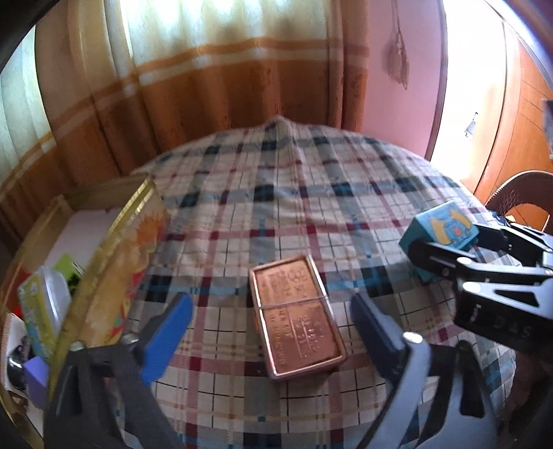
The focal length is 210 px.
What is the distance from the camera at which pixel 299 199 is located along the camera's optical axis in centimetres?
20.0

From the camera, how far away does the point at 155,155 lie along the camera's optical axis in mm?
535

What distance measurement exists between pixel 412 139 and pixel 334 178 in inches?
32.25

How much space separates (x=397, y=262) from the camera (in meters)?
0.143

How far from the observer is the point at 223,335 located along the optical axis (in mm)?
121

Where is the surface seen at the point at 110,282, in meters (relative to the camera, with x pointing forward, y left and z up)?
(0.109, 0.106, -0.031)

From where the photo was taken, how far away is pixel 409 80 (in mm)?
492

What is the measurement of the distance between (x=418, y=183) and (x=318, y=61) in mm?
447

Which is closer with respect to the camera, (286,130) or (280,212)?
(280,212)

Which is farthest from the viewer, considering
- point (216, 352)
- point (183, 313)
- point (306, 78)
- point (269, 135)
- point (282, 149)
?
point (306, 78)

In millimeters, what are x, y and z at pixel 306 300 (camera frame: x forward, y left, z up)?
(115, -21, -36)

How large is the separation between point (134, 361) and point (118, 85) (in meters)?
0.662

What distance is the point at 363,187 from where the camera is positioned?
20.6 cm

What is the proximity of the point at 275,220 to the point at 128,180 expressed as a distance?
0.151 meters

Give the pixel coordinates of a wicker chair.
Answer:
[518, 197]

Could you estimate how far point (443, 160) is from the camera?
0.788 metres

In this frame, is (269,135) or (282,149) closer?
(282,149)

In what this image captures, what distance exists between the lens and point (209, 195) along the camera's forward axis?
21.8 centimetres
